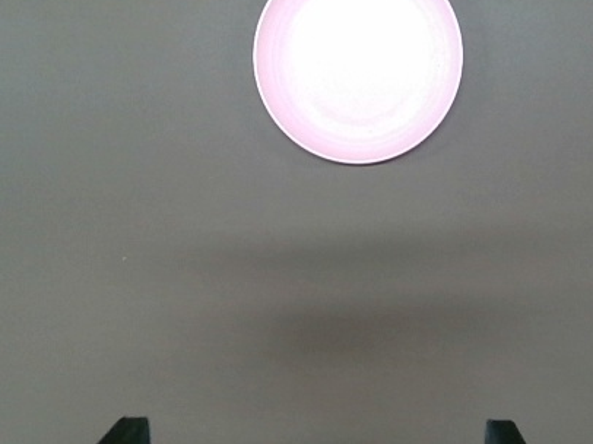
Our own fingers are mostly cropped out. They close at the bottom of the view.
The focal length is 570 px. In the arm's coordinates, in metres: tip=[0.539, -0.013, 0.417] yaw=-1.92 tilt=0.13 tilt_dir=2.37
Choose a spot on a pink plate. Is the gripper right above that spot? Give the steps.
Pink plate: at (358, 54)
Where the gripper would land: (366, 194)
Gap right in the image ~ -0.004 m
Gap up in the image ~ 0.139 m
Image right, in the arm's axes = (cos(yaw), sin(yaw)) = (cos(-1.92), sin(-1.92)) = (-0.342, -0.940)
Image up, in the arm's axes = (-sin(yaw), cos(yaw)) = (0.940, -0.342)
Move = gap right * image right + gap up * image up = -0.004 * (-0.342, -0.940) + 0.139 * (0.940, -0.342) = (0.132, -0.044) m
New position = tip + move = (0.539, -0.013) + (0.132, -0.044) = (0.671, -0.057) m
Distance to move = sqrt(0.132**2 + (-0.044)**2) = 0.139 m
Lined up (within 0.02 m)? 0.139 >= 0.02, so no
